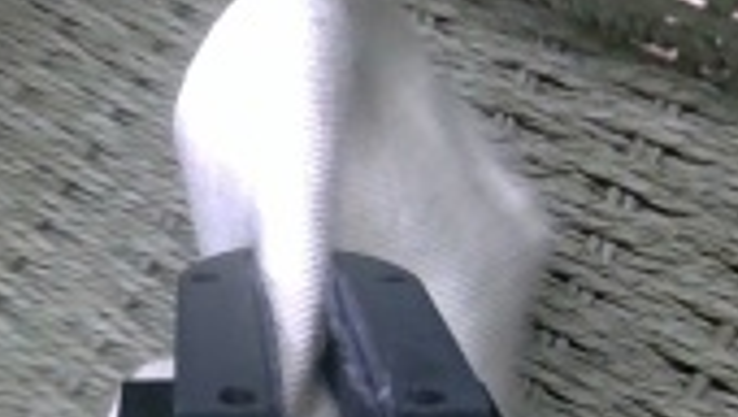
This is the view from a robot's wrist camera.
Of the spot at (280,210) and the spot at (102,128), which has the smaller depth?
The spot at (280,210)

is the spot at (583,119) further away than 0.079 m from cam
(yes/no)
Yes

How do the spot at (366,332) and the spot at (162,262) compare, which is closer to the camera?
The spot at (366,332)

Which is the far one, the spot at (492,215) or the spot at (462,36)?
The spot at (462,36)

